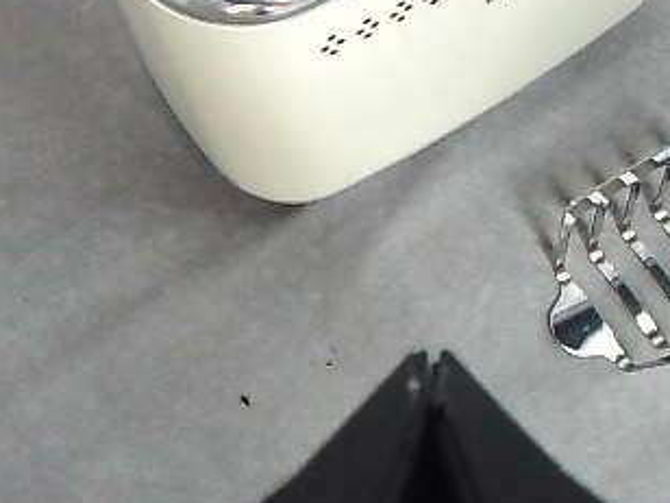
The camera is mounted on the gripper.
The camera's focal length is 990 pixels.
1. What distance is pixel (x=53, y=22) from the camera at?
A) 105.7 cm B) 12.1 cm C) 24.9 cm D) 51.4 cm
D
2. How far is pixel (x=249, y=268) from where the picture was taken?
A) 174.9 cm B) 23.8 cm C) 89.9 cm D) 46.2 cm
D
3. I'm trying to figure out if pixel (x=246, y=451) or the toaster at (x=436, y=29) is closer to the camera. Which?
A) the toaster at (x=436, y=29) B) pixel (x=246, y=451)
A
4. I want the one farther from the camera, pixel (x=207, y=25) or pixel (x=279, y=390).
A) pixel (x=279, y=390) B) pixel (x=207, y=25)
A
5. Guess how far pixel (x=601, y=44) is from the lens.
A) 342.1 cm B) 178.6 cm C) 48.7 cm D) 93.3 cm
C
